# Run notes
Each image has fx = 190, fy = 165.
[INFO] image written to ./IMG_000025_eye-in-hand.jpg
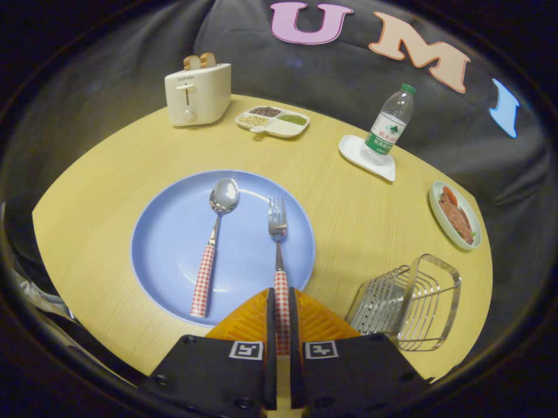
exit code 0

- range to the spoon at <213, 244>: 206mm.
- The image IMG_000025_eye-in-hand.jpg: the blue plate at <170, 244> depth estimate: 201mm.
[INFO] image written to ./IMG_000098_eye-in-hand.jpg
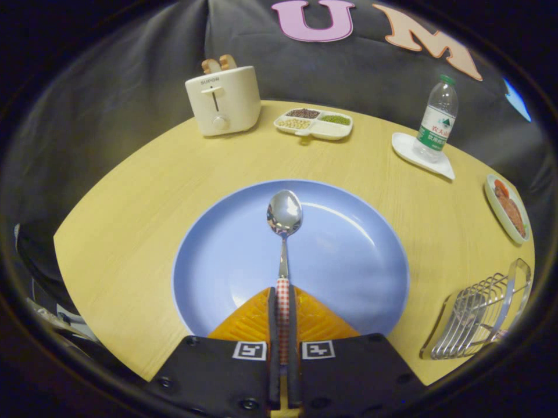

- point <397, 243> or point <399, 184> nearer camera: Point <397, 243>.
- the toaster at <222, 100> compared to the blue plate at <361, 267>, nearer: The blue plate.
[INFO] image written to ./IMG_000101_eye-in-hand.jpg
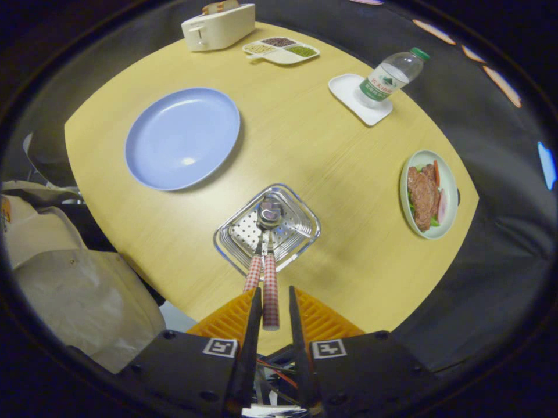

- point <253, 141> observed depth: 298mm.
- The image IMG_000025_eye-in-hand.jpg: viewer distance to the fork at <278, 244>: 212mm.
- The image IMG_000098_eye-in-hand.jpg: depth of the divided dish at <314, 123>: 356mm.
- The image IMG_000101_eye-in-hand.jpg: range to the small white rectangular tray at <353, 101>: 311mm.
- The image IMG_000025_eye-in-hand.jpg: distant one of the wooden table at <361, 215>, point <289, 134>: Point <289, 134>.
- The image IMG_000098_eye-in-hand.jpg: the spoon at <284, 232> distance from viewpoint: 192mm.
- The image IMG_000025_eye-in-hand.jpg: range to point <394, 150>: 451mm.
